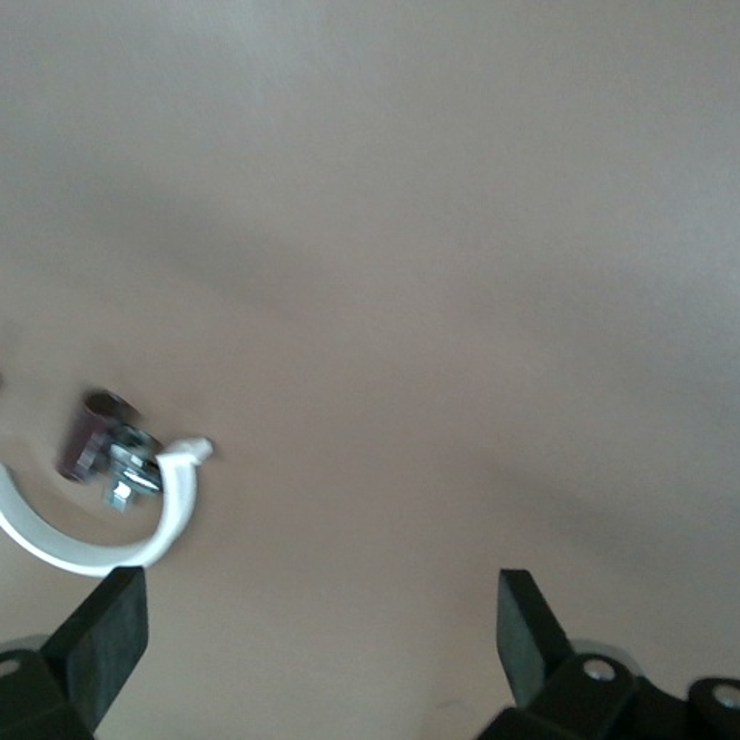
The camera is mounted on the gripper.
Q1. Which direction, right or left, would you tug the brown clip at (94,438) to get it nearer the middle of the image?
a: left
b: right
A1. b

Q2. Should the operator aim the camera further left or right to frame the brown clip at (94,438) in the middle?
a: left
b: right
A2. a

